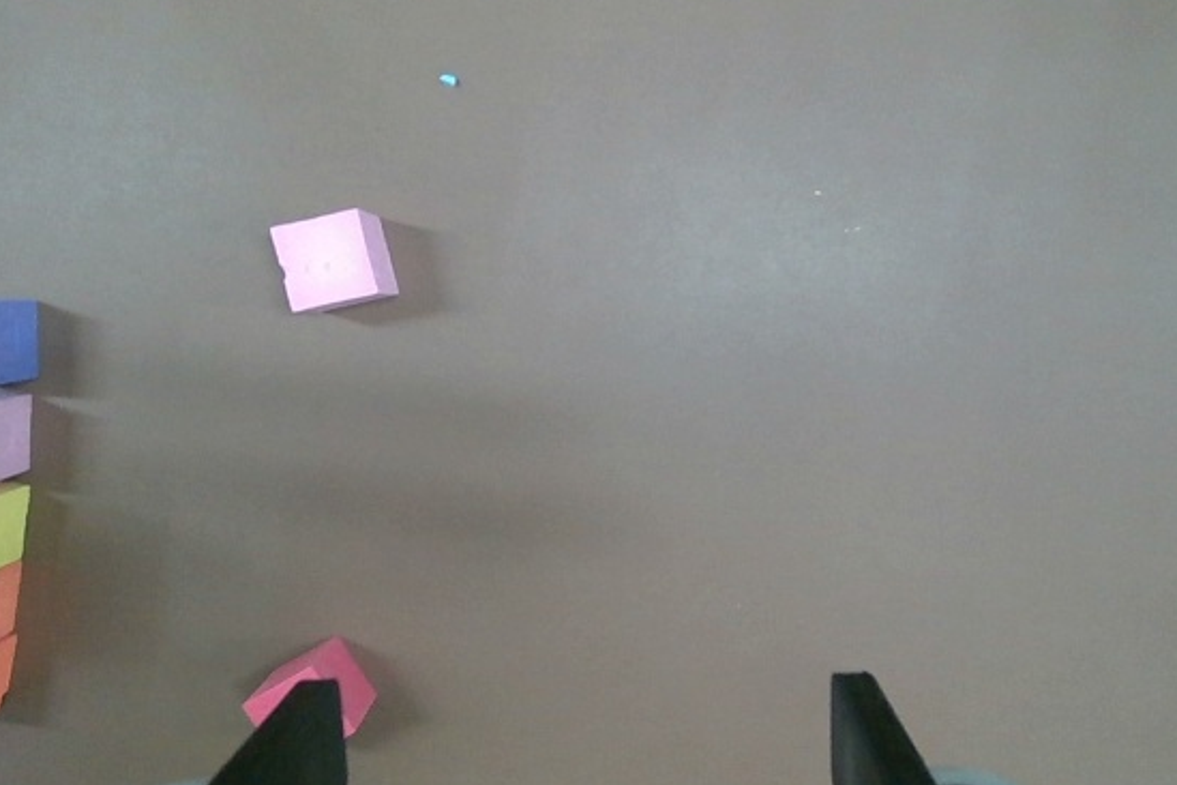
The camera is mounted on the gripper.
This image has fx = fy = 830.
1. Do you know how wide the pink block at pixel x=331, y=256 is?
approx. 7.1 cm
